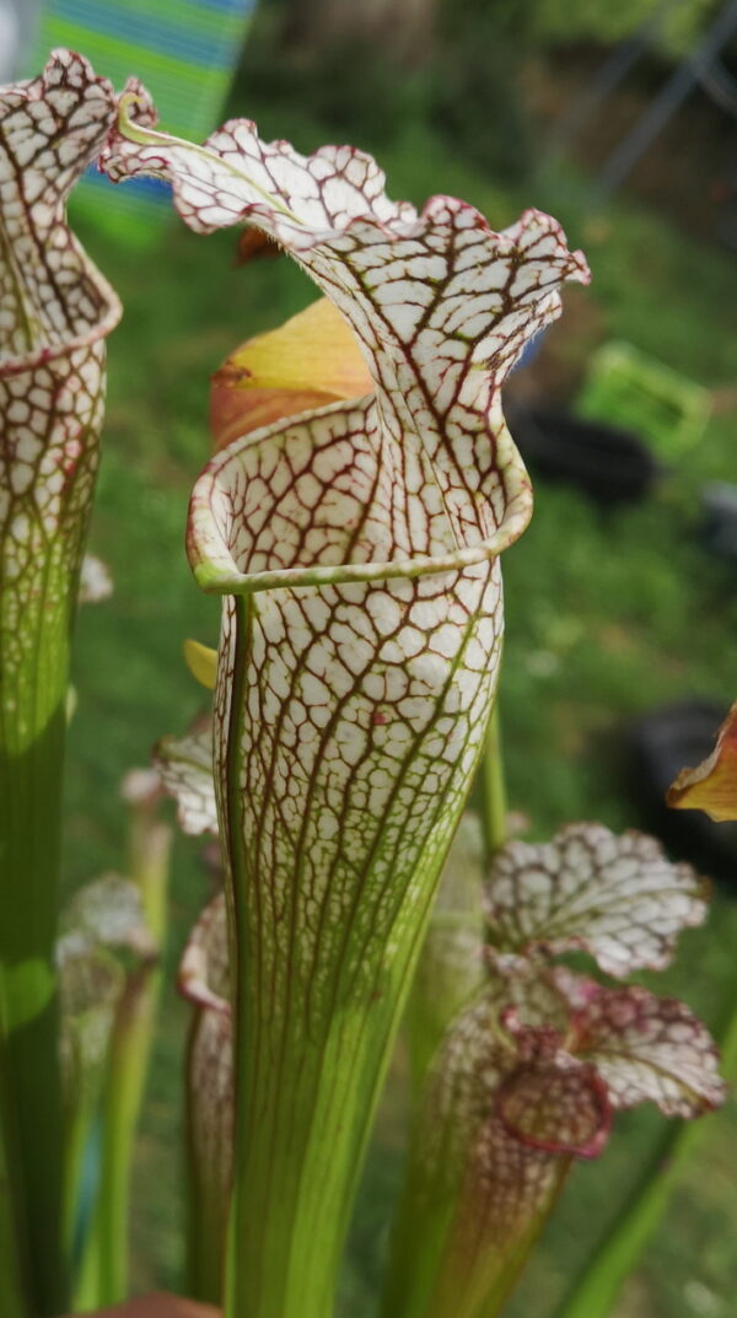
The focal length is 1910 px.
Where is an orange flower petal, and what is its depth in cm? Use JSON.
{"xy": [288, 374], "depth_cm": 50.8}
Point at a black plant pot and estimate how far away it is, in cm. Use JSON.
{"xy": [586, 455], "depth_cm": 146.3}
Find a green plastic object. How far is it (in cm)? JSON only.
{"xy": [645, 398], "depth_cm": 160.7}
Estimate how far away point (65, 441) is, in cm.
51.0
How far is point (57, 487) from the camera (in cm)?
51.3
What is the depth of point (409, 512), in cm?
50.9
